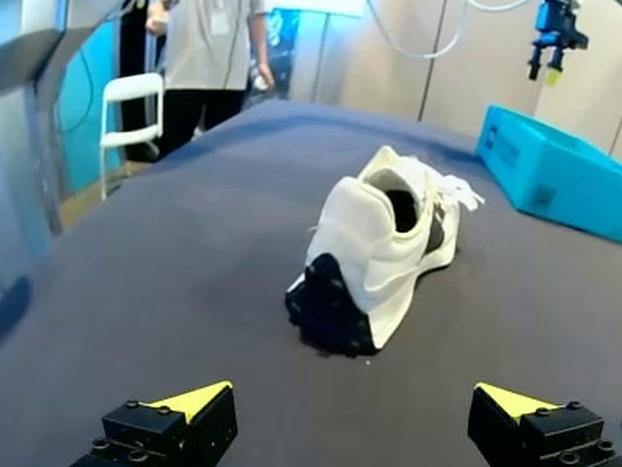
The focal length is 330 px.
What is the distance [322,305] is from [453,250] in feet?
0.634

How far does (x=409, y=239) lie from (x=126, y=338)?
23.5 centimetres

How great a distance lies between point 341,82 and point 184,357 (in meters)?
2.122

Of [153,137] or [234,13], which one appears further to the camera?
[153,137]

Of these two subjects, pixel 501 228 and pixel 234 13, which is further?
pixel 234 13

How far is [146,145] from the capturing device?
234.6cm

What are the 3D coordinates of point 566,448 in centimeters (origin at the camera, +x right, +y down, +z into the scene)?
(6.1, 5.2, 5.0)

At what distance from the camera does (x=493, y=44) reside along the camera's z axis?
1484 mm

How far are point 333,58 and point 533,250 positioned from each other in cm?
197.1

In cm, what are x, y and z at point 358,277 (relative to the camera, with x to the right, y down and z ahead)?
(3.1, 2.8, 20.9)

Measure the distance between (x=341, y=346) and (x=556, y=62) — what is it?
0.616 meters

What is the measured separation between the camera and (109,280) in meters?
0.285

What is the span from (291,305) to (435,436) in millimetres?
150

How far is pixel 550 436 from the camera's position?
5.1 centimetres

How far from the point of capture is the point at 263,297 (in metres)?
0.284

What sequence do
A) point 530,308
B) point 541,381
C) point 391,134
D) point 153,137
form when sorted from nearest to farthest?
point 541,381, point 530,308, point 391,134, point 153,137

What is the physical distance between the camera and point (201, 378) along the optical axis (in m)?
0.210

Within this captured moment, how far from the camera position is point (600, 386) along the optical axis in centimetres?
19.7

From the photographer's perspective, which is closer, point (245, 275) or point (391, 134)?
point (245, 275)

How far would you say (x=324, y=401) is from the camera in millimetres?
203

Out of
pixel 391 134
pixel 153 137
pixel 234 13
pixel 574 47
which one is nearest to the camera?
pixel 574 47

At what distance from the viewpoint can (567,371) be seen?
21.6 cm

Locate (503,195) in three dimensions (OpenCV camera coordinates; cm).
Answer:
(35.9, -8.0, 54.9)
